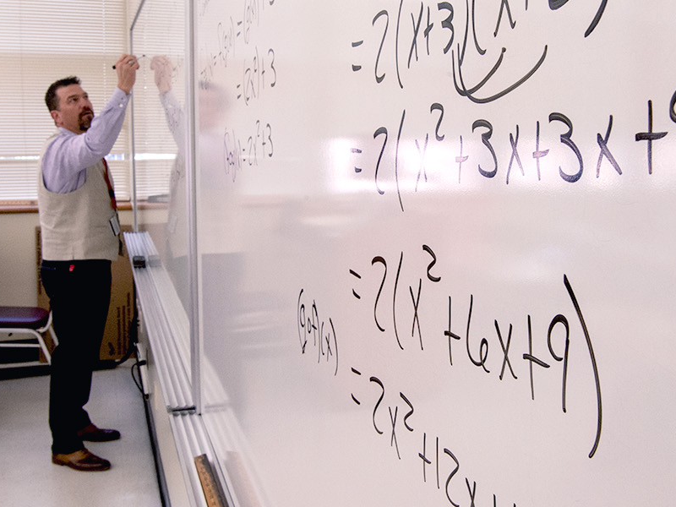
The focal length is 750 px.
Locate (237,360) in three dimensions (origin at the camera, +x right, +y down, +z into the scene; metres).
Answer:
(-0.13, 0.14, 1.02)

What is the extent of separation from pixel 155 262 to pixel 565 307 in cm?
257

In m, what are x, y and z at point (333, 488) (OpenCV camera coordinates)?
(0.00, 0.19, 0.61)

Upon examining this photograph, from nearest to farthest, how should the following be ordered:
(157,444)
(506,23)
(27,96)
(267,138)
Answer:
(506,23), (267,138), (157,444), (27,96)

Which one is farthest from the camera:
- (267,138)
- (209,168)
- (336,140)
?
(209,168)

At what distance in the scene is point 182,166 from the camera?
1.61 meters

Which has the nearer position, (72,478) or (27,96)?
(72,478)

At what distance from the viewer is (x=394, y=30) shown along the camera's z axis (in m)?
0.46

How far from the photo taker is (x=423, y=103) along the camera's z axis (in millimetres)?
419

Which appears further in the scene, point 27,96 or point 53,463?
point 27,96

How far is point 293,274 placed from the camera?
73 centimetres

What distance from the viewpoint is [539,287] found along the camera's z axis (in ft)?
1.01

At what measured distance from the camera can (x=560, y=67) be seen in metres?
0.29

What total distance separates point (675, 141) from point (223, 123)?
0.93 meters

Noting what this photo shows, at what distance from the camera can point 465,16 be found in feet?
1.20

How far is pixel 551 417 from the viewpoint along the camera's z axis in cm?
30

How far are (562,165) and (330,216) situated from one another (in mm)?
330

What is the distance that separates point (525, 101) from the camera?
312 mm

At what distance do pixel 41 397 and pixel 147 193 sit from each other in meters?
1.48

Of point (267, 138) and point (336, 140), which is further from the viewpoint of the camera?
point (267, 138)

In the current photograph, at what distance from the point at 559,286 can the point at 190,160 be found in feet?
3.93

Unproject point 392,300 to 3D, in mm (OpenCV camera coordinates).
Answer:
(35, 30, 481)

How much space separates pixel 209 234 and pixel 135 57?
1582mm
